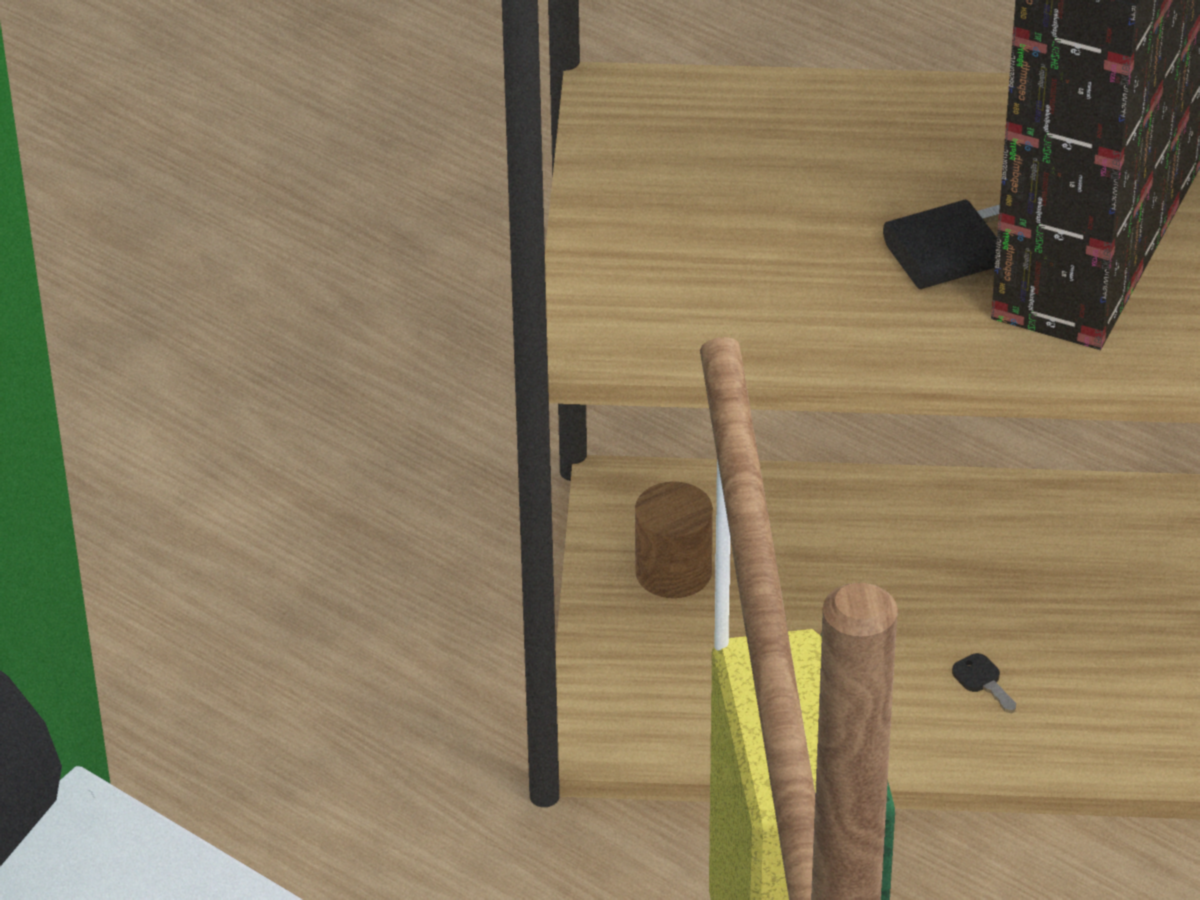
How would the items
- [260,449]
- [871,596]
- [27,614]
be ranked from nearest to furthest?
[871,596] < [27,614] < [260,449]

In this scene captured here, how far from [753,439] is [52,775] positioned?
0.212m

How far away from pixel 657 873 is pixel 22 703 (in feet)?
3.941

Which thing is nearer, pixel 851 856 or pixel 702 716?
pixel 851 856

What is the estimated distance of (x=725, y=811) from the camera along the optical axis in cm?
87.8

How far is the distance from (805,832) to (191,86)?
6.166 feet

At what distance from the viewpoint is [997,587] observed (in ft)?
7.294

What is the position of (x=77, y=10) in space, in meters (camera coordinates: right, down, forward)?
(-0.351, -0.295, 2.646)

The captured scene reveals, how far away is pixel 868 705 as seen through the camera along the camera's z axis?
66.1 centimetres

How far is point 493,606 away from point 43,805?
1311 mm

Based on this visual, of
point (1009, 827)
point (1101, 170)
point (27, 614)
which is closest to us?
point (27, 614)

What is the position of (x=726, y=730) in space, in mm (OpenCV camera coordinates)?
(28, 61, 860)

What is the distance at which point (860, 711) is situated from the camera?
0.662m

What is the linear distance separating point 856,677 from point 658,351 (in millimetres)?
1285

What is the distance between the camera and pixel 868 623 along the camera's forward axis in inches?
25.56

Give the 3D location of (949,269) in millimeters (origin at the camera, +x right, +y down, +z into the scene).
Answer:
(174, -90, 1962)

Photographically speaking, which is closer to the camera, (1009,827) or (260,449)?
(1009,827)

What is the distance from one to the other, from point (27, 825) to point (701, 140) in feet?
3.856

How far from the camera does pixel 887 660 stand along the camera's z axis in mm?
656

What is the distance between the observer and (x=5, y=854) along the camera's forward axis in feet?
3.015

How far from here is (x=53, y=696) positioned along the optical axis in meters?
1.099

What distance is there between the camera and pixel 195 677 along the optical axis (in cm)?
219.8

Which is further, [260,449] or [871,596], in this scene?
[260,449]
